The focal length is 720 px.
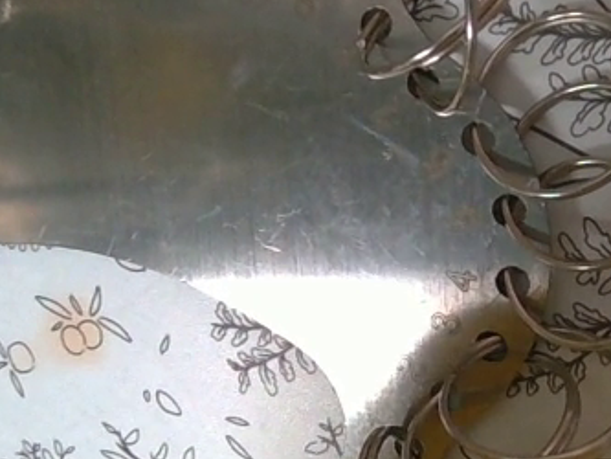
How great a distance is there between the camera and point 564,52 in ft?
0.273

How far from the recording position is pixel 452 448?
0.317 ft

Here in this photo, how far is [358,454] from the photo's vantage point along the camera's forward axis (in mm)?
104

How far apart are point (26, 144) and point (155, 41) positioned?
30mm

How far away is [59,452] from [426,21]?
0.096 metres

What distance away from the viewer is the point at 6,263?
0.131m

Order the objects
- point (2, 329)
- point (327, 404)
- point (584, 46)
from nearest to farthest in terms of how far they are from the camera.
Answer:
point (584, 46) < point (327, 404) < point (2, 329)

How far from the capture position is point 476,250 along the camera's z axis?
0.299 feet

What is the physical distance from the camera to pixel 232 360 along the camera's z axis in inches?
4.40

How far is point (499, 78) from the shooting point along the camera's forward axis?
3.43 inches

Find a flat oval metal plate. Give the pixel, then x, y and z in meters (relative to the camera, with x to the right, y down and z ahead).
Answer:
(151, 147), at (-0.023, -0.012, 0.113)

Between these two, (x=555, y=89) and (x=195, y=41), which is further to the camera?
(x=195, y=41)

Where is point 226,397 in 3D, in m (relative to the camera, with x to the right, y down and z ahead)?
(-0.012, 0.026, 0.113)

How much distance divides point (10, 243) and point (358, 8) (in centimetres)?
7.3

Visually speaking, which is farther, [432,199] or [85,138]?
[85,138]

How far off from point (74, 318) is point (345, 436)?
51mm

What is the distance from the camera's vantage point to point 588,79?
0.270ft

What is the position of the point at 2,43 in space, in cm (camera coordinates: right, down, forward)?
(-4.8, -3.0, 12.2)
